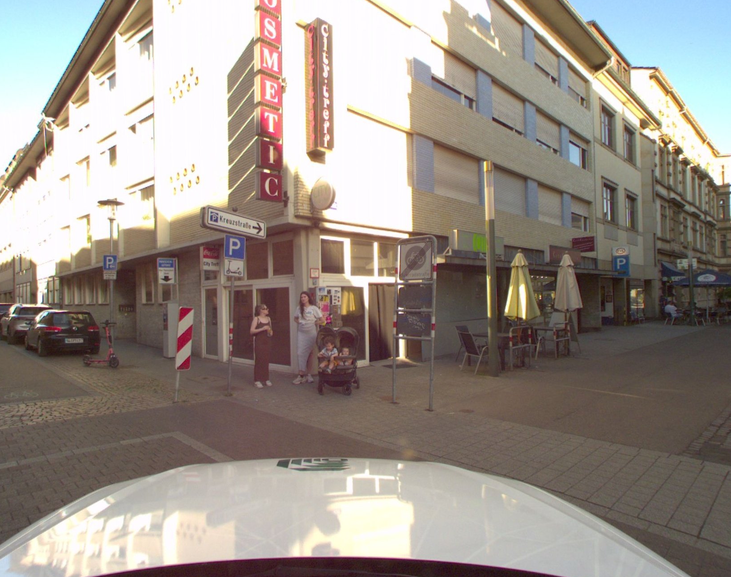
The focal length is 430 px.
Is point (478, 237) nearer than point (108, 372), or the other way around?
point (108, 372)

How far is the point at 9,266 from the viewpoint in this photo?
112ft

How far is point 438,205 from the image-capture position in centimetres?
1204

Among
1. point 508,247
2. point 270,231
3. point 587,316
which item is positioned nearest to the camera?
point 270,231

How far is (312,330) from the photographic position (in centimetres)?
842

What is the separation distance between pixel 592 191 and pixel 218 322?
18028mm

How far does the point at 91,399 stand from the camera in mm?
6634

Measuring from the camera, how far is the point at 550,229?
1755cm

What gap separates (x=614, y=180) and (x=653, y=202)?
658cm

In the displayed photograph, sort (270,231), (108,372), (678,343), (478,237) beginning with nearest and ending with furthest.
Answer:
(270,231)
(108,372)
(478,237)
(678,343)

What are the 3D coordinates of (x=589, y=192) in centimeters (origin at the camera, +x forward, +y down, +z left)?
(2095, -420, -967)

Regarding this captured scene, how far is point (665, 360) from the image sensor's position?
39.4 feet

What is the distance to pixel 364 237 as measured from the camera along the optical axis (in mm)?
10624

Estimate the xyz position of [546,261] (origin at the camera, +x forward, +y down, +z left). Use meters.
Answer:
(15.66, -0.89, -5.89)

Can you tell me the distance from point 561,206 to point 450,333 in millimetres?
9685

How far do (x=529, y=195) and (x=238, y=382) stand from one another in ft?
41.6

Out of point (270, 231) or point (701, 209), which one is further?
point (701, 209)

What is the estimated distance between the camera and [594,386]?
8.47 m

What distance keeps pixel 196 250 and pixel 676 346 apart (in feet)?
50.7

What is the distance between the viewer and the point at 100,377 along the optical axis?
8785 millimetres

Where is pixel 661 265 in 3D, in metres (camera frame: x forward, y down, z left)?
(30.82, -1.46, -18.55)

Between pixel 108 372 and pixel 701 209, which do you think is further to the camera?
pixel 701 209

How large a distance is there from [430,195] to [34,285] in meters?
31.2
